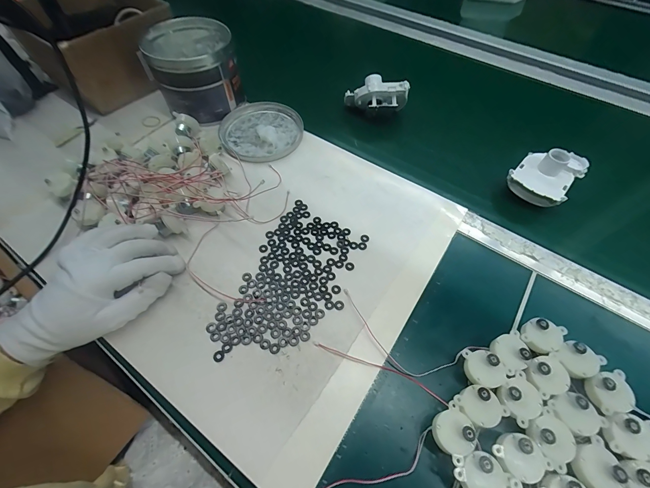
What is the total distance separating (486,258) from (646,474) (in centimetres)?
21.2

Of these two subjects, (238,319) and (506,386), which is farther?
(238,319)

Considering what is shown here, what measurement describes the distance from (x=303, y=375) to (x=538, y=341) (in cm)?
22.7

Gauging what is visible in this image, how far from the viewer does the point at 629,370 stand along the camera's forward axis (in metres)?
0.29

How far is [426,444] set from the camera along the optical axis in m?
0.25

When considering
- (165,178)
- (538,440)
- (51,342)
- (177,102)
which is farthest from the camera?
(177,102)

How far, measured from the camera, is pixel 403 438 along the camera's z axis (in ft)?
0.84

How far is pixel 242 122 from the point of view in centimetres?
47.3

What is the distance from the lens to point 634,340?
303 mm

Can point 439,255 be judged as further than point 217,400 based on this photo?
Yes

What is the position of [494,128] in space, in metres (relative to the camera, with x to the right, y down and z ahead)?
(0.456, -0.311, 0.779)

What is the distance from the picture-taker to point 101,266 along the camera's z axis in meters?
0.28

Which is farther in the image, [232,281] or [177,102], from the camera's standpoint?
[177,102]

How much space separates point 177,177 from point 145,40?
0.24m

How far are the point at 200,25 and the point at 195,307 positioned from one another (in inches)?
17.13

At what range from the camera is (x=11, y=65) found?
1.444 feet

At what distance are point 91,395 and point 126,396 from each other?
0.121ft

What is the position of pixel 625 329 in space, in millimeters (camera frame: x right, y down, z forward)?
(320, 91, 309)

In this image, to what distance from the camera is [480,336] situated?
0.31 meters

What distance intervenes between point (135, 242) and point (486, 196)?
91.8 cm

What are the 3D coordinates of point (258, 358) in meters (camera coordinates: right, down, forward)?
(-0.065, 0.113, 0.287)

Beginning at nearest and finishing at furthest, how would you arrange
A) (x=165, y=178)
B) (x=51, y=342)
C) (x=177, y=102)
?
(x=51, y=342)
(x=165, y=178)
(x=177, y=102)

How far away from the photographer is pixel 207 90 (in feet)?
1.40
